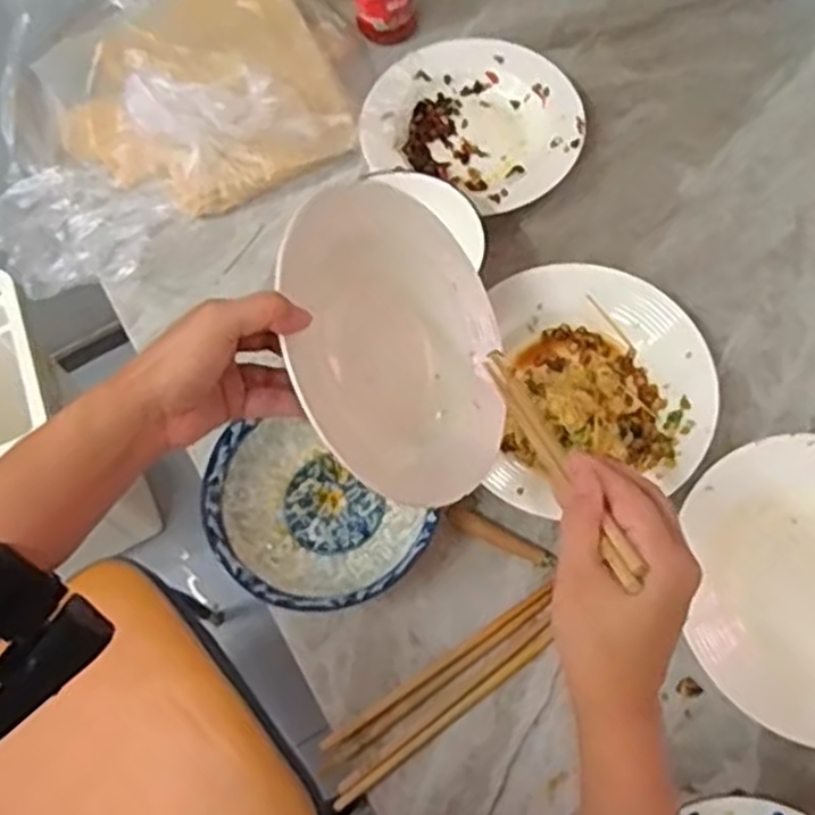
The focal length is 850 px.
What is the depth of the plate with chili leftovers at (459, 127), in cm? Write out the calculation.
Endpoints: (359, 127), (586, 127)
Real span ≈ 22.1 cm
Apparent span = 586 − 359 = 227 px
Depth = focal length × real span / apparent span = 850 × 22.1 / 227 = 82.8 cm
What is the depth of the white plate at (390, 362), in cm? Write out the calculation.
Endpoints: (337, 183), (444, 507)
Real span ≈ 22.2 cm
Apparent span = √((444 − 337)² + (507 − 183)²) = 341 px
Depth = focal length × real span / apparent span = 850 × 22.2 / 341 = 55.3 cm
